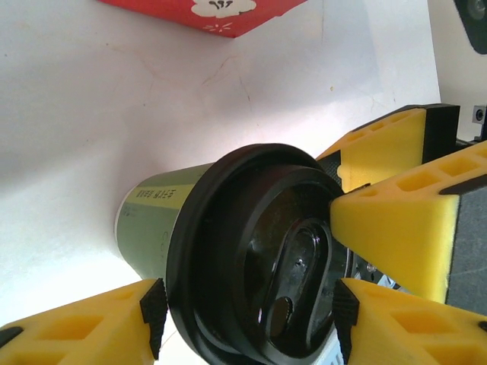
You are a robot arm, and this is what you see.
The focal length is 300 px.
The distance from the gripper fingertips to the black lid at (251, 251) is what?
14mm

